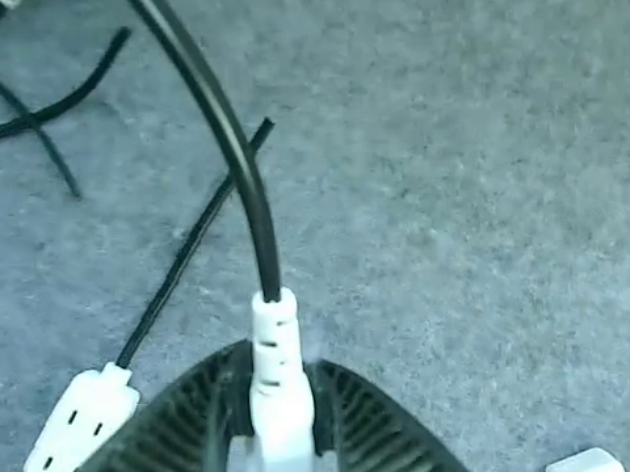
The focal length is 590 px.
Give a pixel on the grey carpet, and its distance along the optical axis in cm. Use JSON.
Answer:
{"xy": [475, 205], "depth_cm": 28.4}

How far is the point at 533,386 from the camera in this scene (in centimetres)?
28.1

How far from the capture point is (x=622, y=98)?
0.29 m

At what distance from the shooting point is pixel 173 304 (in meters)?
0.28

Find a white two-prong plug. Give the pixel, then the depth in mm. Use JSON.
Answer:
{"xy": [280, 434], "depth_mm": 113}

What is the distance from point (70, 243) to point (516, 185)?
0.21 m

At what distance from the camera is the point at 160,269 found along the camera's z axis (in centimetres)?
27.8

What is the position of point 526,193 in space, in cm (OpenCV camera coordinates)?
(10.2, -2.1, 28.5)

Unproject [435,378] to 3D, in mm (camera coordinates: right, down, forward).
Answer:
(57, 68, 280)

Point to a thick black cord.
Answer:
[230,139]

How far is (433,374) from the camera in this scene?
0.919 feet

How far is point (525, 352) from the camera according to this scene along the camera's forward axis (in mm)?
282

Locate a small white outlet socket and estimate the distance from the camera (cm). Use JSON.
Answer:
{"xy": [83, 422], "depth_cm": 25.4}

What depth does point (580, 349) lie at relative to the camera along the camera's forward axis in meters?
0.28

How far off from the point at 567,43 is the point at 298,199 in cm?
14.9

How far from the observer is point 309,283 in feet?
0.92

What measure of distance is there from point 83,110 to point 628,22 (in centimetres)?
26.2

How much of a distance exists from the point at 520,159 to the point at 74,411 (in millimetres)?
234
